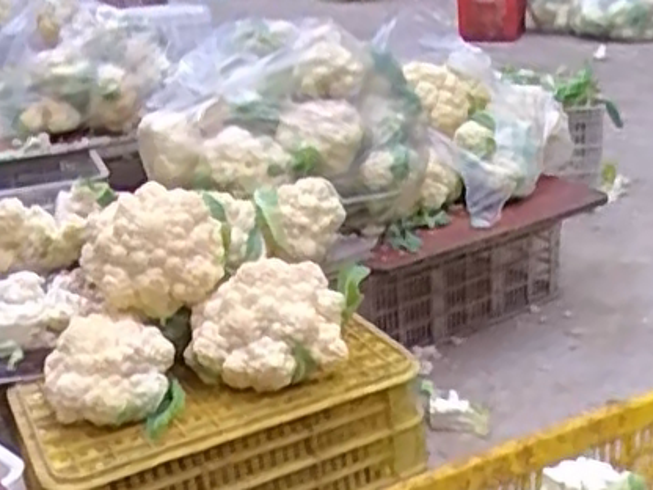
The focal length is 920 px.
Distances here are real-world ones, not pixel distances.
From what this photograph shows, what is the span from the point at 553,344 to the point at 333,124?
0.628 metres

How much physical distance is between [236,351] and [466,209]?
773 millimetres

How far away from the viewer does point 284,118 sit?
68.90 inches

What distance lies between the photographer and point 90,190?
66.66 inches

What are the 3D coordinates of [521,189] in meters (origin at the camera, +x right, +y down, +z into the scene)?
(0.389, -0.111, 1.829)

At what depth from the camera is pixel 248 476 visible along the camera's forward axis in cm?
117.1

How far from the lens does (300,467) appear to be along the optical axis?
1203 mm

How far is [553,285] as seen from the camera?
2087 millimetres

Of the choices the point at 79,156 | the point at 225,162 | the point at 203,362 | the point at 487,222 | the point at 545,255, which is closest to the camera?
the point at 203,362

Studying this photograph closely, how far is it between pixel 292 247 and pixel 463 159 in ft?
1.689

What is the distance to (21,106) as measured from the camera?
270.3 centimetres

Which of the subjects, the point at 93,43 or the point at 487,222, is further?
the point at 93,43

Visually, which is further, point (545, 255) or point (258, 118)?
point (545, 255)

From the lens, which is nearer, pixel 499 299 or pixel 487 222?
pixel 487 222

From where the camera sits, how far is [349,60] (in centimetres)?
174.1

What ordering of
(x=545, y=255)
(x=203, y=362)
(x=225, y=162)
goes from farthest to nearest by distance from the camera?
(x=545, y=255)
(x=225, y=162)
(x=203, y=362)

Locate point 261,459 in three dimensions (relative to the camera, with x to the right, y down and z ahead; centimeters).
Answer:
(-8.2, 26.9, 116.7)

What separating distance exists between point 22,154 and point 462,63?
1.279m

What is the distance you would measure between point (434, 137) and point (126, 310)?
2.937 feet

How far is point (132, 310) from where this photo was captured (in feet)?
4.191

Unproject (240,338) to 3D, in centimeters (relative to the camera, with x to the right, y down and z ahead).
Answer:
(-11.0, 12.0, 119.4)

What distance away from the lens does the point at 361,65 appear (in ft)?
5.738

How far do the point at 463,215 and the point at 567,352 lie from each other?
1.105ft
